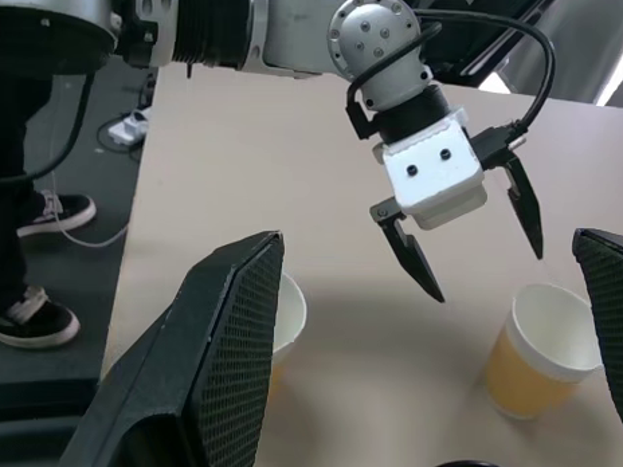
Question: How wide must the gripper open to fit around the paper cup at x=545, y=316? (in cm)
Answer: 6.2 centimeters

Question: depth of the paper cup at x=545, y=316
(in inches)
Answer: 15.9 inches

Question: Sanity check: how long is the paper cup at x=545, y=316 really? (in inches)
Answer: 4.0 inches

